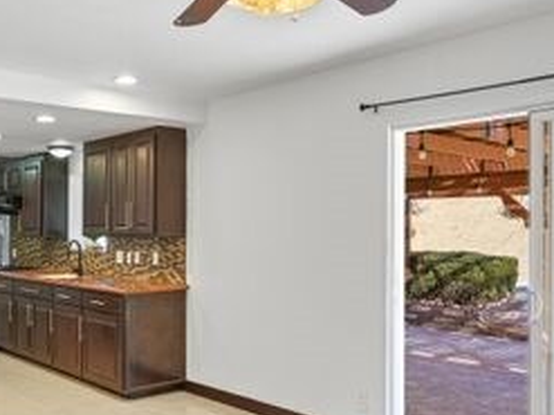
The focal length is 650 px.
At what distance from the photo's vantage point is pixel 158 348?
5444 mm

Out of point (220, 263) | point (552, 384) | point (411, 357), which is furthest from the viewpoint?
point (411, 357)

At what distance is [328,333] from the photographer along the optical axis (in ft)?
14.8

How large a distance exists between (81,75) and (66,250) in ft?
11.3

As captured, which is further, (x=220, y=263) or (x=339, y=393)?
(x=220, y=263)

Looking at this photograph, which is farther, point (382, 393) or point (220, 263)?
point (220, 263)

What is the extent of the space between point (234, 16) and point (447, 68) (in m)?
1.33

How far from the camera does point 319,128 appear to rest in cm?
465

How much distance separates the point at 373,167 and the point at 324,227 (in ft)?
1.82

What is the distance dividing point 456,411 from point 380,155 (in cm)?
223

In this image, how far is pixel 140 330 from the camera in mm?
5314

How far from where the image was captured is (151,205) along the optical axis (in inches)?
221

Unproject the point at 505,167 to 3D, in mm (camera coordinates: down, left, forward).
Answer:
(-521, -2983, 9323)

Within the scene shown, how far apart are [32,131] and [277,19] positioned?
3.41 meters

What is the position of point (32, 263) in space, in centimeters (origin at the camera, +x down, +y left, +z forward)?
(72, 313, 795)

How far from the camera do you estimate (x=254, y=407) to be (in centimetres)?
499

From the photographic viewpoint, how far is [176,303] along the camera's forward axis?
561 centimetres

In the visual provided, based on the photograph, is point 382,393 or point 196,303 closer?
point 382,393

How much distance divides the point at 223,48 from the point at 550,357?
248 centimetres

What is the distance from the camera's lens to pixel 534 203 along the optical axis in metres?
3.68

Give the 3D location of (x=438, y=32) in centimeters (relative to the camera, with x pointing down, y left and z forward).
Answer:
(-96, -86, 383)

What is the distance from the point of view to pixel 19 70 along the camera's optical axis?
4246mm

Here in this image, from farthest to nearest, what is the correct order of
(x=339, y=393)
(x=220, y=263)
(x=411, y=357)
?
(x=411, y=357), (x=220, y=263), (x=339, y=393)
